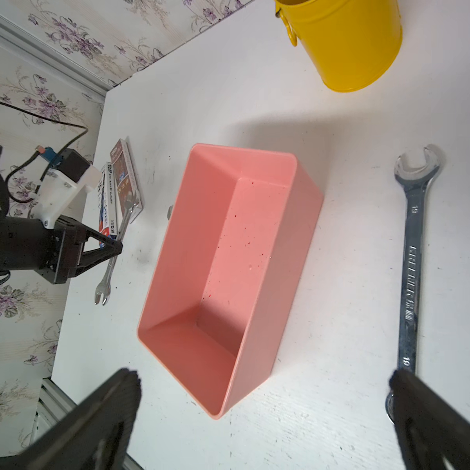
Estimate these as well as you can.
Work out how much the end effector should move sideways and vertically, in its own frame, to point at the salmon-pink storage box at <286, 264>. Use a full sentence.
To line the gripper up with the salmon-pink storage box at <286, 264> in its own frame, it should move 0.029 m to the right and 0.056 m down.

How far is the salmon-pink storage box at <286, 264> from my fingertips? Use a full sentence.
The Euclidean distance from the gripper fingertips to the salmon-pink storage box at <286, 264> is 0.173 m.

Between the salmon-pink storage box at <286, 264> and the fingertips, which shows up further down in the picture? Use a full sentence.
The fingertips are further down in the picture.

